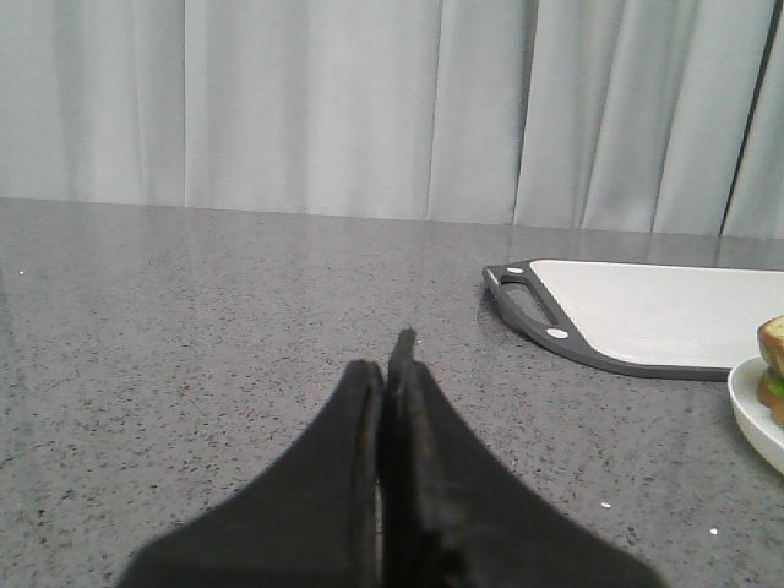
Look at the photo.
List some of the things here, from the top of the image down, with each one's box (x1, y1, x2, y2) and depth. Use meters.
- white curtain: [0, 0, 784, 238], 0.761 m
- white cutting board: [530, 260, 784, 369], 0.486 m
- white plate: [728, 358, 784, 474], 0.338 m

